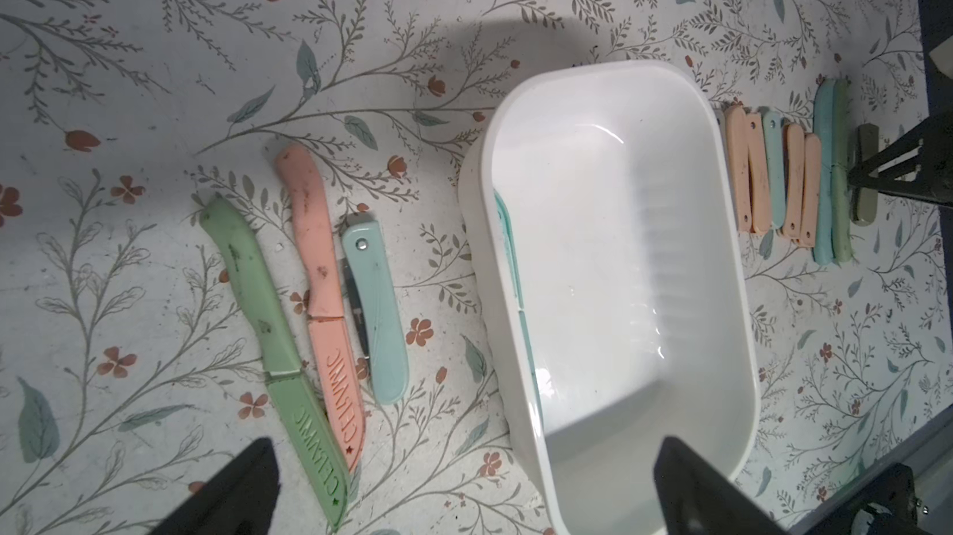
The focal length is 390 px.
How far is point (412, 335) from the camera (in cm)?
23.0
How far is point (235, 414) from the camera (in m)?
0.20
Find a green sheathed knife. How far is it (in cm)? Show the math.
Pixel: (221, 220)
Endpoints: (214, 198), (342, 515)
Apparent span = √((342 - 214)² + (515 - 198)²) = 342 px
True span ≈ 17.1 cm
Distance = focal length × true span / apparent span = 390 × 17.1 / 342 = 19.5 cm
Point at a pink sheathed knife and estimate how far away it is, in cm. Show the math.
Pixel: (294, 165)
Endpoints: (292, 144), (358, 462)
Apparent span = √((358 - 292)² + (462 - 144)²) = 325 px
True span ≈ 16.5 cm
Distance = focal length × true span / apparent span = 390 × 16.5 / 325 = 19.8 cm
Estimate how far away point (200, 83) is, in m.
0.19
